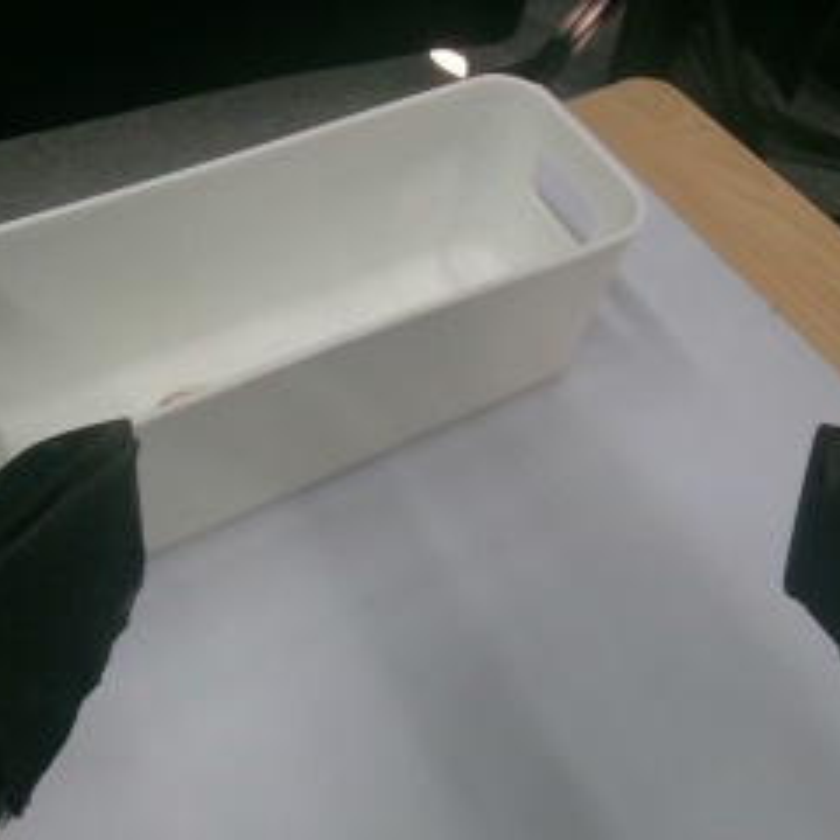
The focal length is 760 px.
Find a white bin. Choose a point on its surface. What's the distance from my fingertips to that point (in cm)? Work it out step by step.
Where the fingertips would meet: pixel (447, 463), depth ≈ 11.2 cm
White bin: pixel (341, 285), depth ≈ 35.5 cm
Forward = object depth − fingertip depth = 35.5 − 11.2 = 24.3 cm
Right of the fingertips ≈ -3.0 cm
Down from the fingertips ≈ -6.9 cm
Distance = √(forward² + right² + down²) = √(24.3² + (-3.0)² + (-6.9)²) = 25.4 cm
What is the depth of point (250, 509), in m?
0.293
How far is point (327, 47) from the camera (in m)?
1.265
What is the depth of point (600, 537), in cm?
30.4
